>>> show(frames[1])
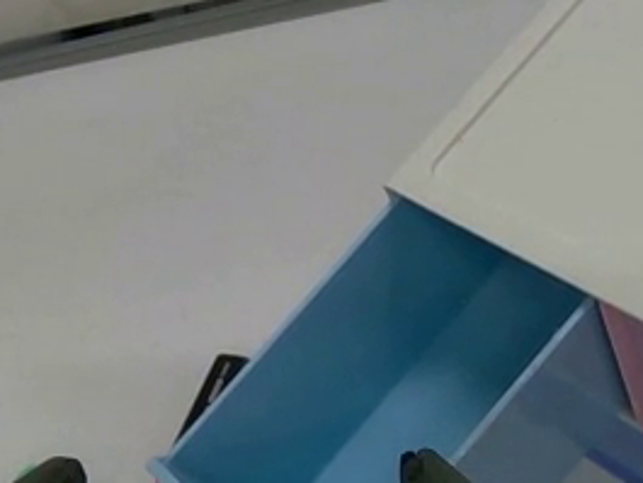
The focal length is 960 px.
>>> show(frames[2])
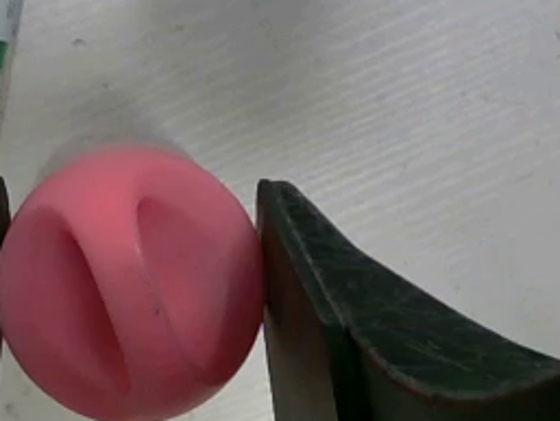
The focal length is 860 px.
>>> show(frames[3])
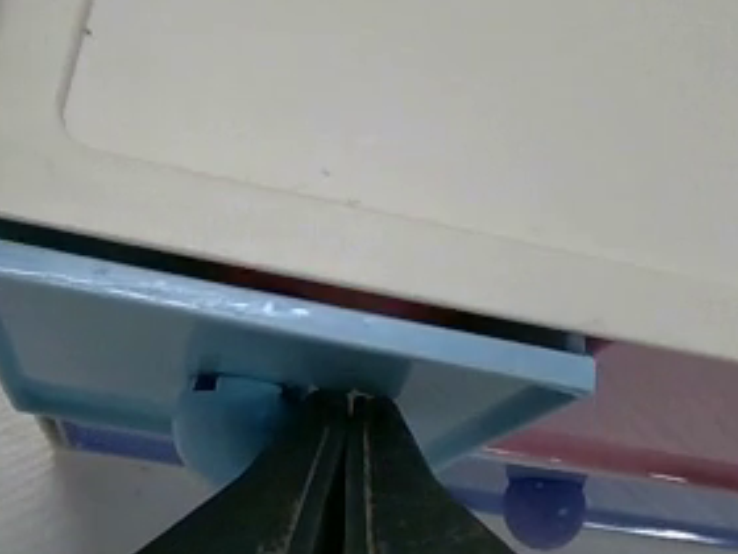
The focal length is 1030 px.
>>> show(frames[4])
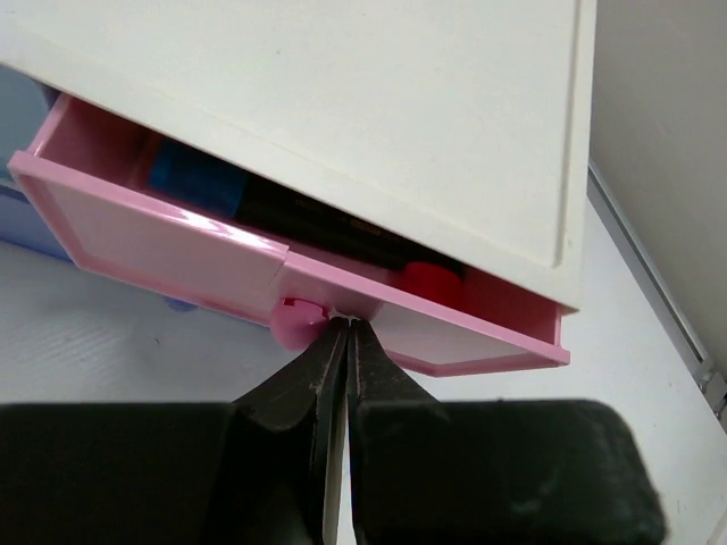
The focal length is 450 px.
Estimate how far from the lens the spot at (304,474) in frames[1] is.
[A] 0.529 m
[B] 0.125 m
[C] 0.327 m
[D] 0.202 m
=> [C]
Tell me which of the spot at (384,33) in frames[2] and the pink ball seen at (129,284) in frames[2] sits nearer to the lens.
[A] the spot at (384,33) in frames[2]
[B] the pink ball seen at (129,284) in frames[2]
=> [B]
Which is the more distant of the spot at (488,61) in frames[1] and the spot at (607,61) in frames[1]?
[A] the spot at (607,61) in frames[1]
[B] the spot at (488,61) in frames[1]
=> [B]
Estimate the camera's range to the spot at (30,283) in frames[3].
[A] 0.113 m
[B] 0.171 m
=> [A]
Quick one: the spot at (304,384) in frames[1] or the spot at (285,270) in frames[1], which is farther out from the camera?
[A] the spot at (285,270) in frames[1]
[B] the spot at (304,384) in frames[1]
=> [A]
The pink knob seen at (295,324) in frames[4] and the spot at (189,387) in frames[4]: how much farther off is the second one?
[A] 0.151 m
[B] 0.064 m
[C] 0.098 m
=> [C]
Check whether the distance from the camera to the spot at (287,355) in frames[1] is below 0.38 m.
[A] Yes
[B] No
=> [A]
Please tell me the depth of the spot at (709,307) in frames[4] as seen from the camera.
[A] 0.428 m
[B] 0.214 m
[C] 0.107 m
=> [A]
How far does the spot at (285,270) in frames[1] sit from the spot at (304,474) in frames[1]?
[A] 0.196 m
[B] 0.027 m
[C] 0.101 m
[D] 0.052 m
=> [A]
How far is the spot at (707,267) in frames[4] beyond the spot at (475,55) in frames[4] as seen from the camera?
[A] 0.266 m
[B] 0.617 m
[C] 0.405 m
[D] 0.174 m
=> [A]
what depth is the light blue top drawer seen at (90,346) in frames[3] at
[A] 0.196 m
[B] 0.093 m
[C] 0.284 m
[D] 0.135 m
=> [D]
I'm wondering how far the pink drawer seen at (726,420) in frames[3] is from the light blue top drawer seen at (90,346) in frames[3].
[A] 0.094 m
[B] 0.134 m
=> [A]
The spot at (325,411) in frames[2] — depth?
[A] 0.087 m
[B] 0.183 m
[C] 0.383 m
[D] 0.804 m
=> [A]
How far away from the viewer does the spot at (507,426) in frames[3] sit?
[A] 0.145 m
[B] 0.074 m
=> [A]
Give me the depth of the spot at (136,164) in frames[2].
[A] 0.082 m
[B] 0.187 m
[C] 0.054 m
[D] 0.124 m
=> [D]
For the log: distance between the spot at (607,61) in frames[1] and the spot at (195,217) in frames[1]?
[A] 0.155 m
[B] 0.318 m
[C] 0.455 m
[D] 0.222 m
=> [B]
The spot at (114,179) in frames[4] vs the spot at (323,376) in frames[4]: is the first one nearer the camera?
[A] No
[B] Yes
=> [A]
